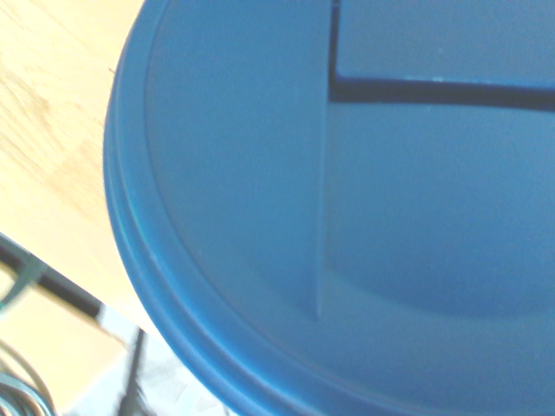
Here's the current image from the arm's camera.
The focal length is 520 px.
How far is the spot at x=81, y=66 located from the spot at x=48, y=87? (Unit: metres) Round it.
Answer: My estimate is 0.03 metres.
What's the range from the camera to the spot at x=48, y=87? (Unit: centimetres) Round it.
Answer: It's about 35 centimetres away.
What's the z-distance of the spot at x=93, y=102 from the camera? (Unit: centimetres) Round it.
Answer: It's 36 centimetres away.
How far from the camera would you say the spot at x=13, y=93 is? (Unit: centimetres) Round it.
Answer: The camera is 35 centimetres from the spot at x=13, y=93.
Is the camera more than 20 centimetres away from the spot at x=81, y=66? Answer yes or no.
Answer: Yes
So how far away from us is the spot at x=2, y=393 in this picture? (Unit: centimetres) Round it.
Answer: I'd estimate 61 centimetres.
